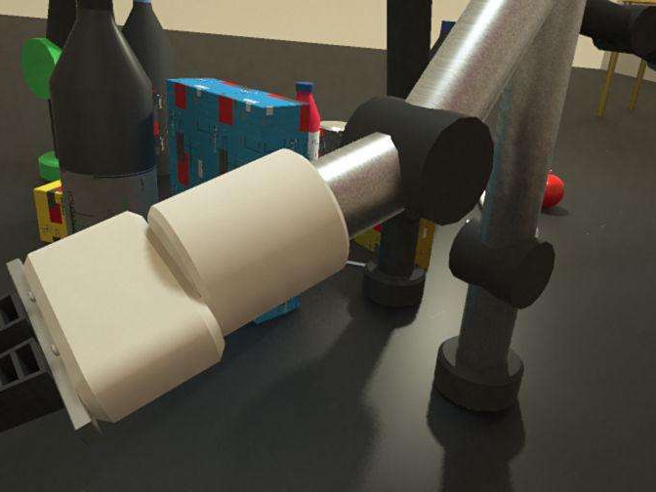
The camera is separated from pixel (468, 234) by 46cm.
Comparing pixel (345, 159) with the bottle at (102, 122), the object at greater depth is the bottle at (102, 122).
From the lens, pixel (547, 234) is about 91cm away.
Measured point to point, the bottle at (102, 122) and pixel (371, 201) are 33cm apart.
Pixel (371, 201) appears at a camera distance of 28cm.
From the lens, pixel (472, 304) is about 47cm away.
